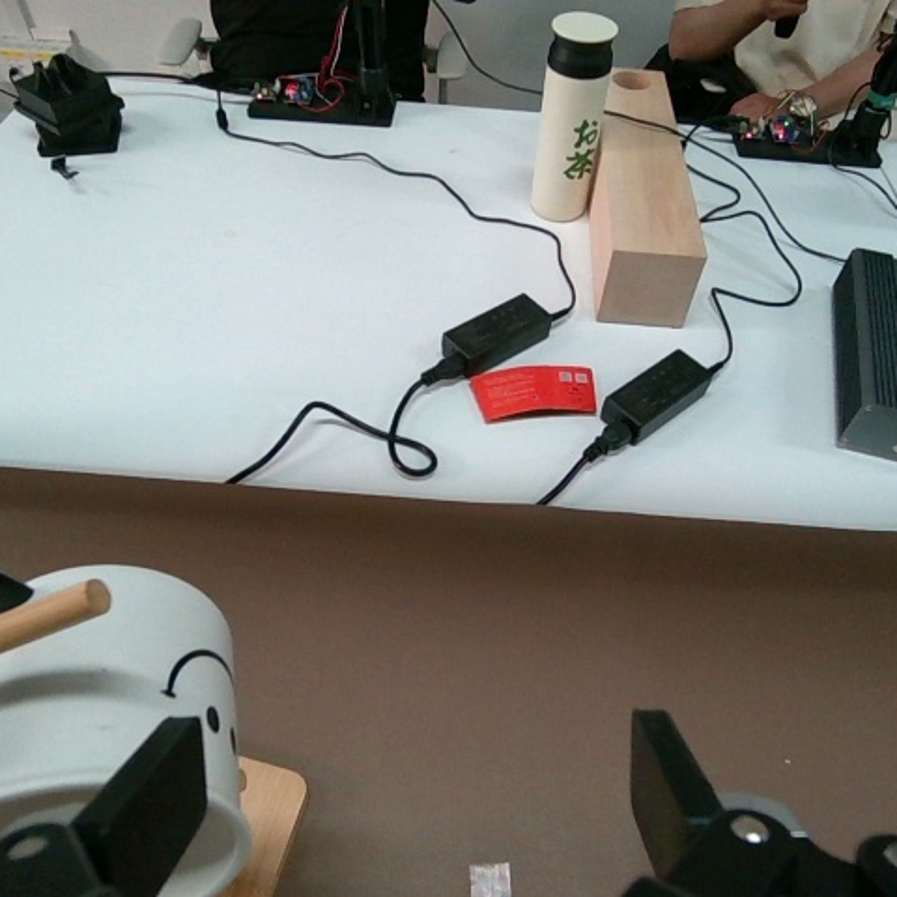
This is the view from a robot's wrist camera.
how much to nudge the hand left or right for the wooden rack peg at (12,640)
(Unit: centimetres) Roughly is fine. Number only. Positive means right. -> -10
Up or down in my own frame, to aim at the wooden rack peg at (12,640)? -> up
